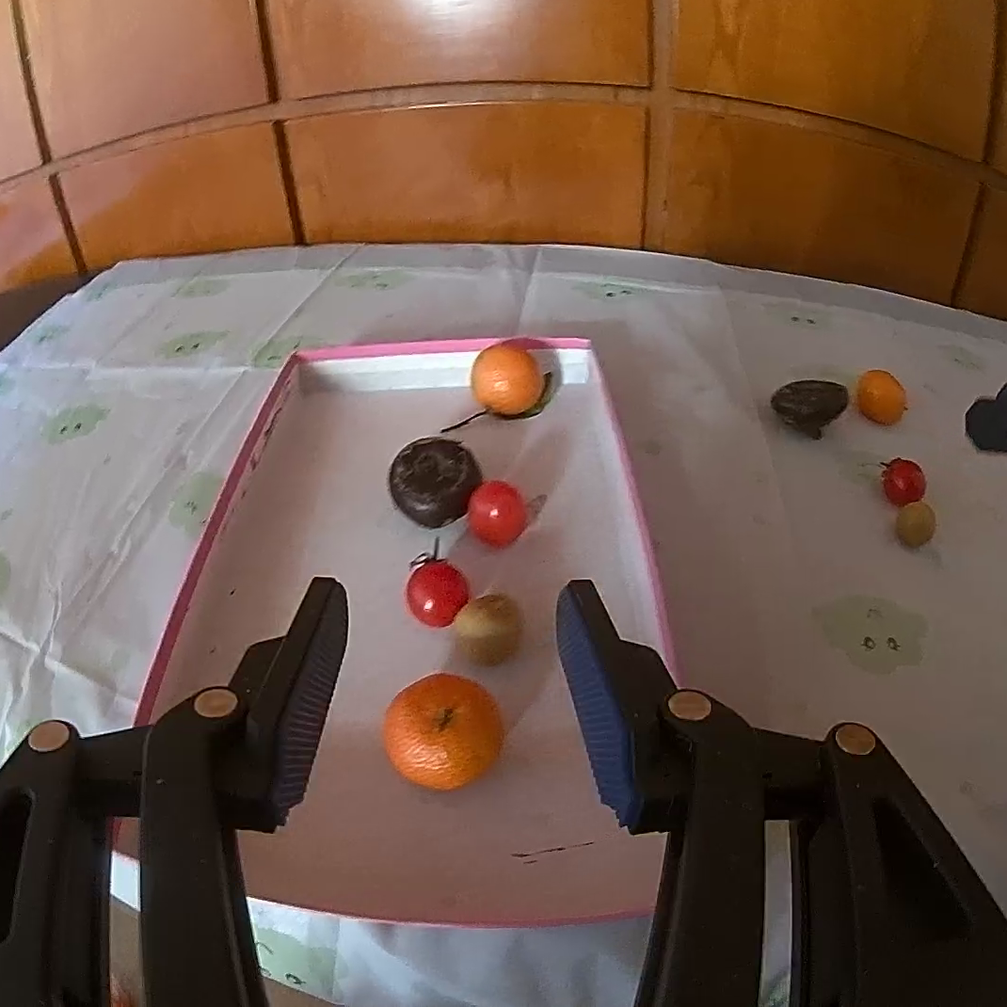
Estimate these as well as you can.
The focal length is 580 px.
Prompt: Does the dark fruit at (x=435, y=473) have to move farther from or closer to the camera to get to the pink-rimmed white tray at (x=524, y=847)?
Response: closer

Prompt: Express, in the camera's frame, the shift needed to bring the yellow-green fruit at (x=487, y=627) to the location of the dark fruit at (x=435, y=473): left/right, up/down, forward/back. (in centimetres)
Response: 2.0 left / 5.2 up / 6.3 forward

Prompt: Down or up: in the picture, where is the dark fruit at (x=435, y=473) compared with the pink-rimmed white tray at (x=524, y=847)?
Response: up

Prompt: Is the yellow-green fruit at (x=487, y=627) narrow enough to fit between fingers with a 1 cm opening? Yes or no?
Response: No.

